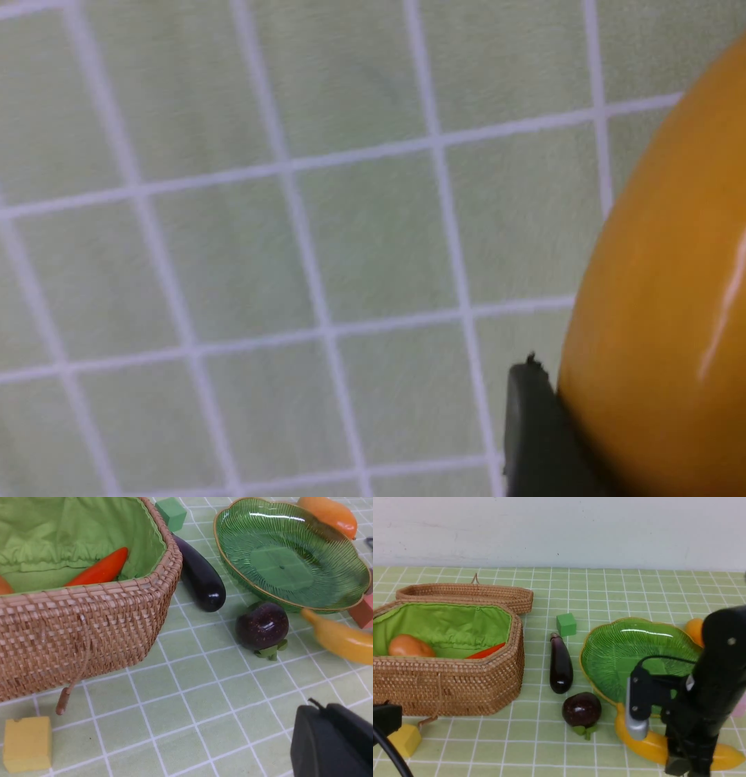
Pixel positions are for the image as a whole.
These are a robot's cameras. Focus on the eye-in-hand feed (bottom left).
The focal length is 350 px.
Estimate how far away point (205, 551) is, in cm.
55.1
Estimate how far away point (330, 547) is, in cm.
58.6
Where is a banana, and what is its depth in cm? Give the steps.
Location: (353, 643)
Endpoints: (342, 658), (352, 628)
Span in the image = √((352 - 342)² + (658 - 628)²) = 32 px
Real span ≈ 3.5 cm
Depth = focal length × real span / span in the image = 350 × 3.5 / 32 = 38.3 cm
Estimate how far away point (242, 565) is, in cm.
54.4
